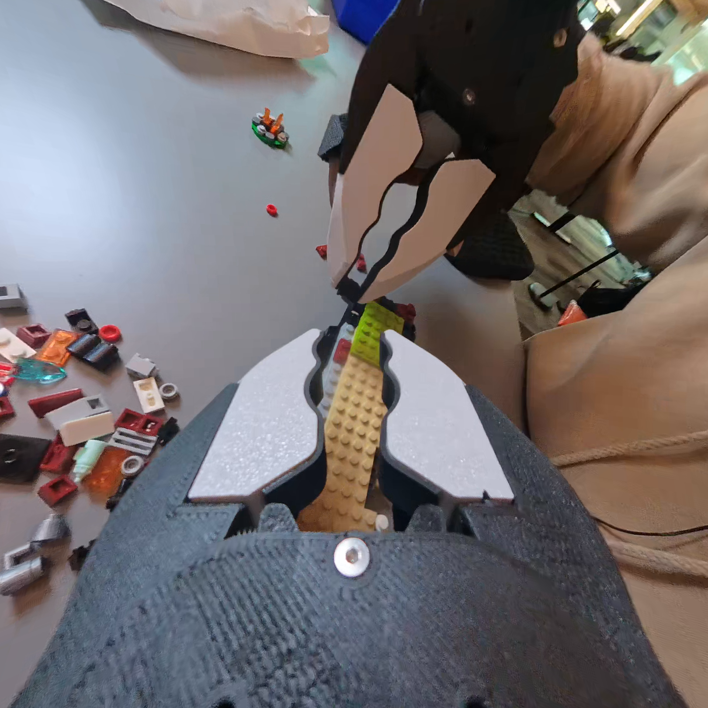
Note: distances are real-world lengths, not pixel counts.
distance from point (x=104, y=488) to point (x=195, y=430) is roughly 8.1 cm
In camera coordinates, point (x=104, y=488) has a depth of 12.0 cm.
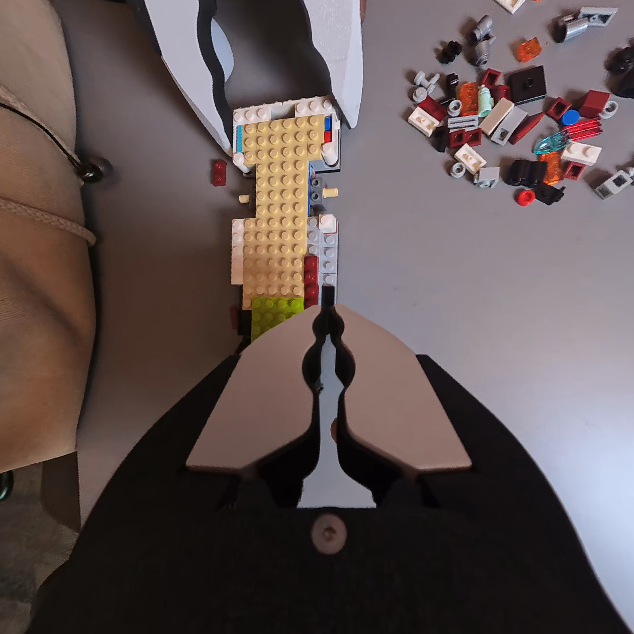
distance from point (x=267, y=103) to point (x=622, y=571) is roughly 34.8 cm
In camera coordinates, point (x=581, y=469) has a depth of 15.3 cm.
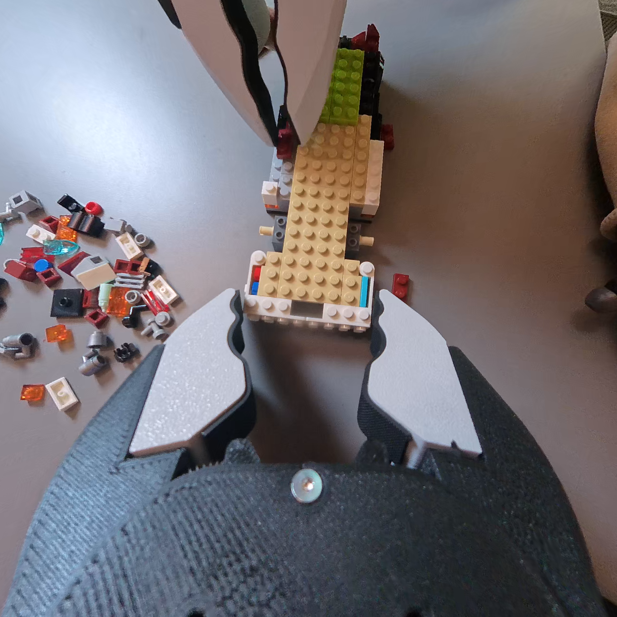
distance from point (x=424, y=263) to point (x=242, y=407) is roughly 13.2 cm
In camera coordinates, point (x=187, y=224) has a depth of 15.9 cm.
